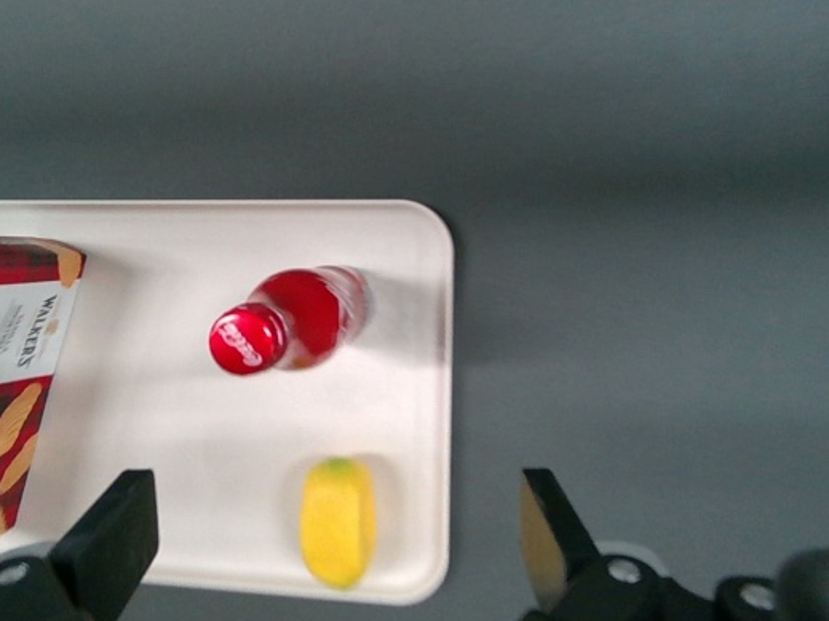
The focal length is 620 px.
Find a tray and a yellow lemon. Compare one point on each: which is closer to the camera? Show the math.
Tray: pixel (141, 396), depth ≈ 43.6 cm
Yellow lemon: pixel (339, 508), depth ≈ 37.2 cm
Comparison: 37.2 < 43.6
Answer: yellow lemon
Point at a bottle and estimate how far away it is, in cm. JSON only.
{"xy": [304, 312], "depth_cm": 27.9}
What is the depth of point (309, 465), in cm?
42.1
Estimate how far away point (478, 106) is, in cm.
40.9
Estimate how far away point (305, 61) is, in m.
0.423
